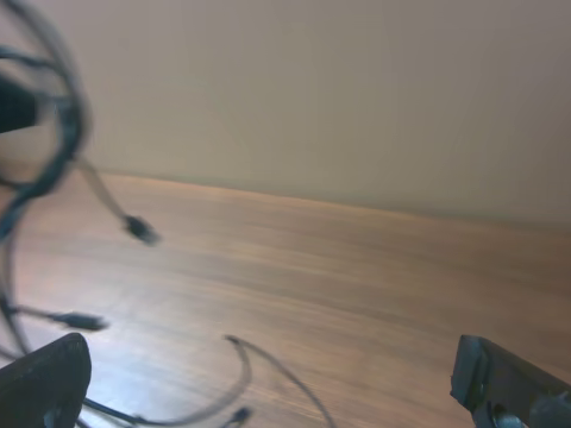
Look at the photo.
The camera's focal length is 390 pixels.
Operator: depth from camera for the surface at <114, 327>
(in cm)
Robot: It's about 55.0 cm away.
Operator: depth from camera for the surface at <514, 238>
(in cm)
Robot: It's about 61.5 cm away.
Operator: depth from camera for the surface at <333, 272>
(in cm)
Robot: It's about 59.4 cm away.
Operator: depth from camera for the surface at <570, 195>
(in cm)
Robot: It's about 59.0 cm away.
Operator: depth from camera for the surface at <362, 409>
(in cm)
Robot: It's about 43.5 cm away.
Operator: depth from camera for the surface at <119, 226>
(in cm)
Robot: It's about 72.9 cm away.
